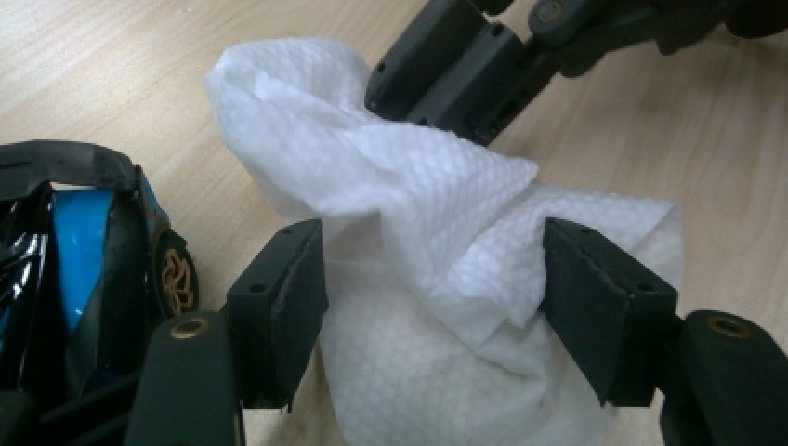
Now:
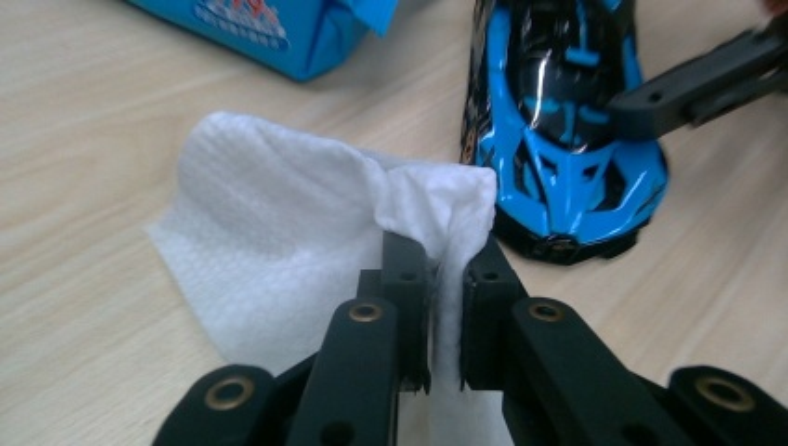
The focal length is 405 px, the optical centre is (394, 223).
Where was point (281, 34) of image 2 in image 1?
out of view
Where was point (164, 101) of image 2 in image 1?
out of view
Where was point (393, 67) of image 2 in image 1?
out of view
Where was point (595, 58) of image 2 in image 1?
out of view
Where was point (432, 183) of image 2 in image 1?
moved
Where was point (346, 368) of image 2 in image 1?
on the gripper
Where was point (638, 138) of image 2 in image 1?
moved
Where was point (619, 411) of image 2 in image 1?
on the gripper
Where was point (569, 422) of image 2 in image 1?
on the gripper
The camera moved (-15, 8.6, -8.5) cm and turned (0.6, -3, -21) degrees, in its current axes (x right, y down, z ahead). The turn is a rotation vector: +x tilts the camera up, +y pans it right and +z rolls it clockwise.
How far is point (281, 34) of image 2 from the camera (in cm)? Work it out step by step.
In image 1: out of view, so can't triangulate
Depth by eye ≈ 13.8 cm
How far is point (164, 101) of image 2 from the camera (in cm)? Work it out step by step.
In image 1: out of view, so can't triangulate
Depth by eye ≈ 14.6 cm
